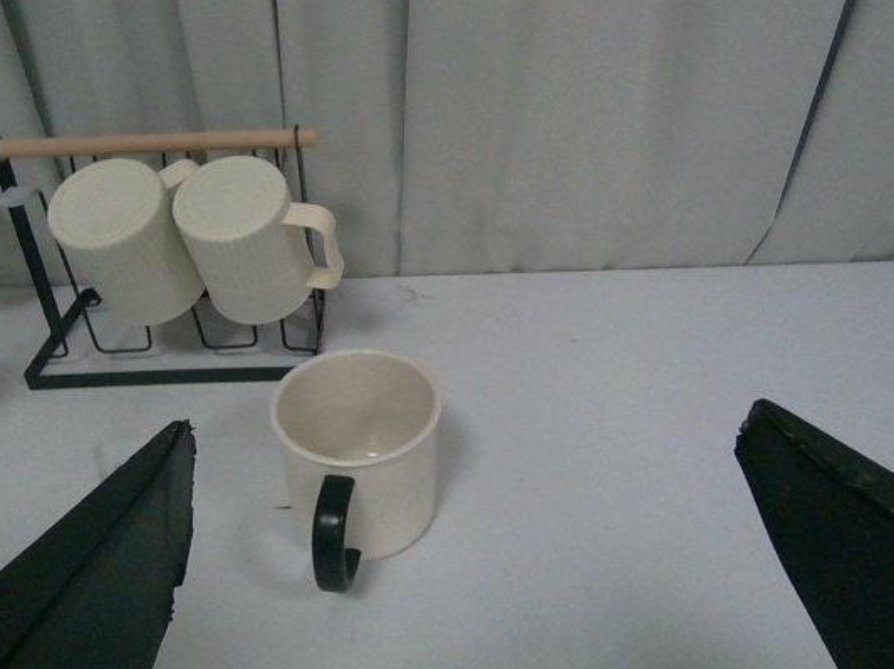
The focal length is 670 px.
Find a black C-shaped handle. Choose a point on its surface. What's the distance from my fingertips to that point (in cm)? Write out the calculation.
Where the fingertips would meet: at (439, 424), depth ≈ 10.0 cm
Black C-shaped handle: at (331, 528), depth ≈ 31.8 cm
Ahead = object depth - fingertip depth = 31.8 - 10.0 = 21.8 cm
Right of the fingertips ≈ -3.4 cm
Down from the fingertips ≈ 9.9 cm
Straight-line distance = sqrt(ahead^2 + right^2 + down^2) = sqrt(21.8^2 + (-3.4)^2 + 9.9^2) = 24.2 cm
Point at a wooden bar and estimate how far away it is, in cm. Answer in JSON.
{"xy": [151, 145], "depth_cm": 48.3}
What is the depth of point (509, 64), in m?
0.507
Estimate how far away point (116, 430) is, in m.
0.472
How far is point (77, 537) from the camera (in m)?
0.073
